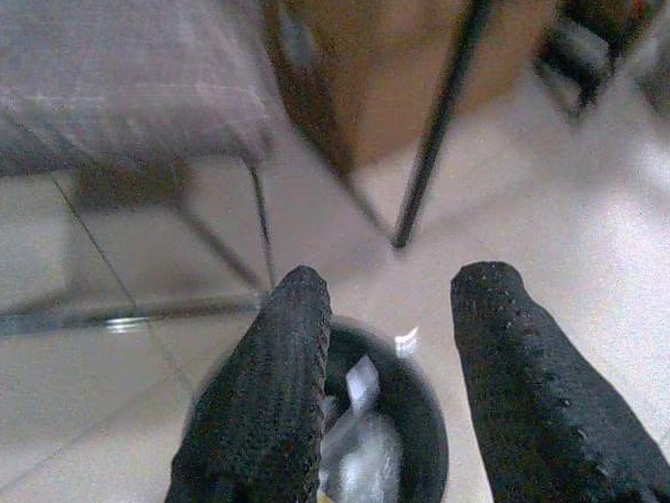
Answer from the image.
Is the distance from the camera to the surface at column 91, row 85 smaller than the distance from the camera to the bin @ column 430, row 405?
Yes

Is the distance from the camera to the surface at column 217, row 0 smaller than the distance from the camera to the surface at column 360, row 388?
Yes

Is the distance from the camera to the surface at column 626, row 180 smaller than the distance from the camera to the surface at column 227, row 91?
No

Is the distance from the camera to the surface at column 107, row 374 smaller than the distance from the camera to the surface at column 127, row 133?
No

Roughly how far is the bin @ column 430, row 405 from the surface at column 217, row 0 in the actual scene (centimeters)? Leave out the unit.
41.8

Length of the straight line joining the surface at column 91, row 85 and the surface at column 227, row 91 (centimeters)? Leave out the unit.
9.9

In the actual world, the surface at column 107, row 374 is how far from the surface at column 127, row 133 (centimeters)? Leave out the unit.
42.1

